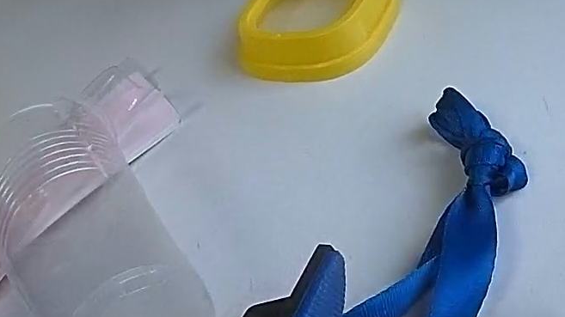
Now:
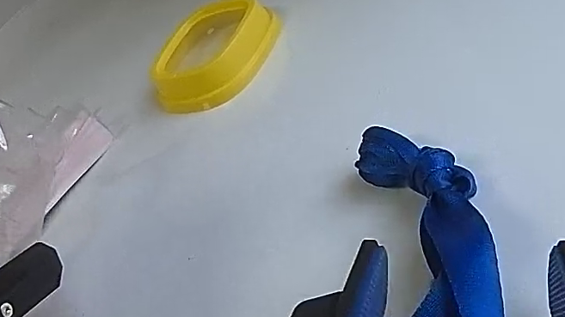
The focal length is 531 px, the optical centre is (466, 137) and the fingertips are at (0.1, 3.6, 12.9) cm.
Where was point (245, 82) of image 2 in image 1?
[365, 57]
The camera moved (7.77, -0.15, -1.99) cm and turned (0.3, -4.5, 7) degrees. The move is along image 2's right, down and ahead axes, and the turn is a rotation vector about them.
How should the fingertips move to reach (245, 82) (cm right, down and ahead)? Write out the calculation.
Same point in image 1: (365, 57)
Lens distortion: too large to triangulate
Depth by eye ≈ 23.7 cm
Right of the camera ≈ -10.6 cm
Down from the camera ≈ -2.7 cm
From the fingertips = (right, down, depth) − fingertips = (-10.6, -2.7, 23.7) − (0.1, 3.6, 12.9) = (-10.7, -6.3, 10.8) cm
Would closing now pinch that exact spot? no
